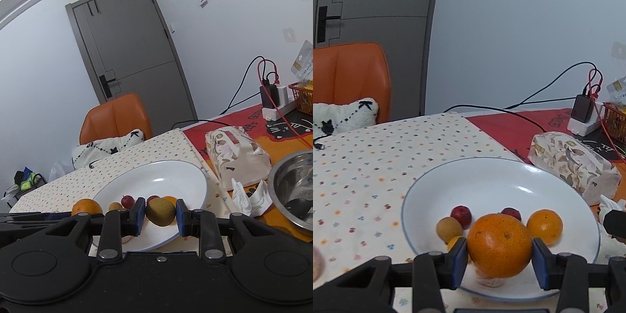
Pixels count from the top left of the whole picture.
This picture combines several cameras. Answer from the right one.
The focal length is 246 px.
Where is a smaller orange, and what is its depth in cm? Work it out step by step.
Location: (544, 226)
Opposite edges: (529, 216), (561, 235)
Apparent span = sqrt((561 - 529)^2 + (235 - 216)^2) = 37 px
Real span ≈ 3.8 cm
Distance = focal length * real span / apparent span = 246 * 3.8 / 37 = 25.3 cm
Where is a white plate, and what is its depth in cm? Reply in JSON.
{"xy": [490, 176], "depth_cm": 31.9}
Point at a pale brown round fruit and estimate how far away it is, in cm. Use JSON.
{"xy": [448, 229], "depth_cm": 22.8}
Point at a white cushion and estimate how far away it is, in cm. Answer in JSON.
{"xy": [316, 124], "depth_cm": 58.8}
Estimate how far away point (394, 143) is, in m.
0.400
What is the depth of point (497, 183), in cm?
31.9
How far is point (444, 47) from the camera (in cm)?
135.2
